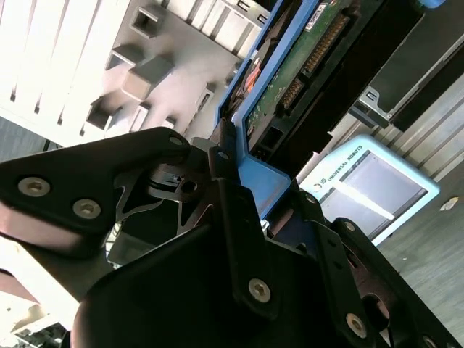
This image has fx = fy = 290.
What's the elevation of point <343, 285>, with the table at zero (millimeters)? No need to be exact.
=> 412 mm
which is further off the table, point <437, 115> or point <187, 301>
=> Point <187, 301>
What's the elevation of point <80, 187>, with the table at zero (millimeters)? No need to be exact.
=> 405 mm
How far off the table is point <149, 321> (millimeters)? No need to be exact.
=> 433 mm
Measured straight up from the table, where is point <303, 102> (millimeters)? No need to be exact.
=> 348 mm
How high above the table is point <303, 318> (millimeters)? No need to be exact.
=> 423 mm
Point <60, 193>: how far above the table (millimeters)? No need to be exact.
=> 409 mm
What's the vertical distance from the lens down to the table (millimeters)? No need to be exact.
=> 467 mm
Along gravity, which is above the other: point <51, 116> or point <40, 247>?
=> Point <40, 247>
